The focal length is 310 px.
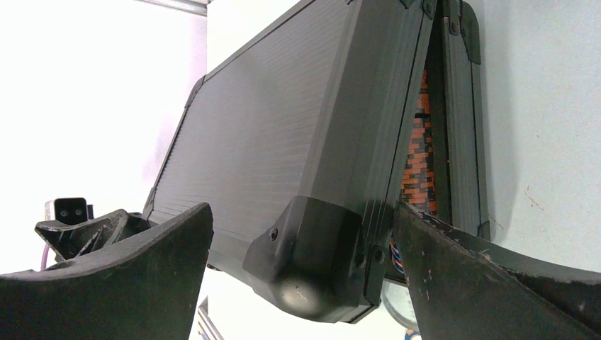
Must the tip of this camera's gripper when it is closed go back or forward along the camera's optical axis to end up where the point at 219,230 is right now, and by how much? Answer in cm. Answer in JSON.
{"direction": "forward", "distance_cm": 5.4}

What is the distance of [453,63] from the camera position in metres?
0.192

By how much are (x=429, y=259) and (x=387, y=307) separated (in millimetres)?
226

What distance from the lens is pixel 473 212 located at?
20.4 cm

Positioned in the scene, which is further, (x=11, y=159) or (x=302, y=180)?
(x=11, y=159)

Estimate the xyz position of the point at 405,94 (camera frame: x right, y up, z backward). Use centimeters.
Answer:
(5.1, 3.8, -15.1)

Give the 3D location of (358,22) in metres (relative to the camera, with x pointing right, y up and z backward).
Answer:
(0.028, 0.074, -0.150)

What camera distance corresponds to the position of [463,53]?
0.199 meters

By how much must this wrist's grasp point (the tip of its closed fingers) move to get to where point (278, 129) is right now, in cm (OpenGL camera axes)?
(-1.5, 4.3, -3.9)

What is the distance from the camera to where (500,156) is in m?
0.215

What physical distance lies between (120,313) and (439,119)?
18.9 cm

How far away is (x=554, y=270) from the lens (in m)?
0.066

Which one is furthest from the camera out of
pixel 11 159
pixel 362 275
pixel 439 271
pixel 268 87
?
pixel 11 159

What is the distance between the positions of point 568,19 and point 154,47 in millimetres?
658

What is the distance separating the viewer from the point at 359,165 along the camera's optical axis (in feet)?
0.424

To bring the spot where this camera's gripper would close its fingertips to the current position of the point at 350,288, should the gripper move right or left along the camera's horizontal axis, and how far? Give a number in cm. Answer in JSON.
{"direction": "right", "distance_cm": 1.9}

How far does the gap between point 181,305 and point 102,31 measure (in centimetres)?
63.8

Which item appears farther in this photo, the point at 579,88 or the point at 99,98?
the point at 99,98

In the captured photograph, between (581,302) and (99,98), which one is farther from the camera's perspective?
(99,98)

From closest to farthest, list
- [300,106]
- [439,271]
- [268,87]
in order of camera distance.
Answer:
[439,271] → [300,106] → [268,87]

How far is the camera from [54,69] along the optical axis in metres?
0.529

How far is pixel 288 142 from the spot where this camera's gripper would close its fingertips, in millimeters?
42

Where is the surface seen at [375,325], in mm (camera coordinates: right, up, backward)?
(77, -162, -318)

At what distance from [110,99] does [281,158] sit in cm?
56.6

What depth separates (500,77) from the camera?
0.695 feet

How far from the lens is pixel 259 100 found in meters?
0.230

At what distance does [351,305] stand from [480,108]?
17.2 centimetres
